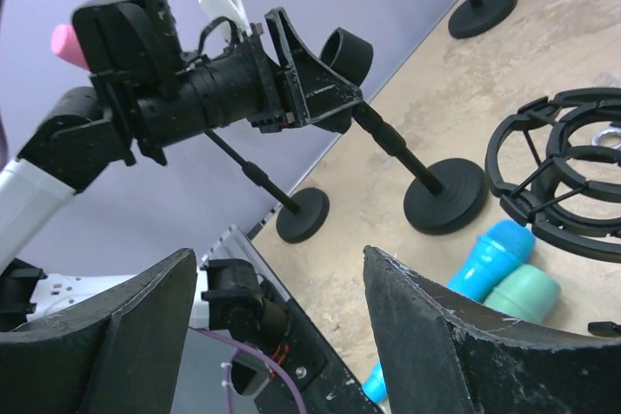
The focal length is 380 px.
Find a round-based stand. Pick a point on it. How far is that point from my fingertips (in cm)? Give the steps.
Where the fingertips would meet: at (275, 277), depth ≈ 14.8 cm
Round-based stand: at (440, 213), depth ≈ 46.8 cm
Forward = object depth − fingertip depth = 46.8 − 14.8 = 32.0 cm
Right of the fingertips ≈ 20.1 cm
Down from the fingertips ≈ -2.2 cm
Total distance = √(forward² + right² + down²) = √(32.0² + 20.1² + (-2.2)²) = 37.9 cm
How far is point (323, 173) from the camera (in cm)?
70.8
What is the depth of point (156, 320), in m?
0.10
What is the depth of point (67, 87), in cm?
58.4
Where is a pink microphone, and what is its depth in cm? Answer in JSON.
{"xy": [64, 42], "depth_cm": 42.1}
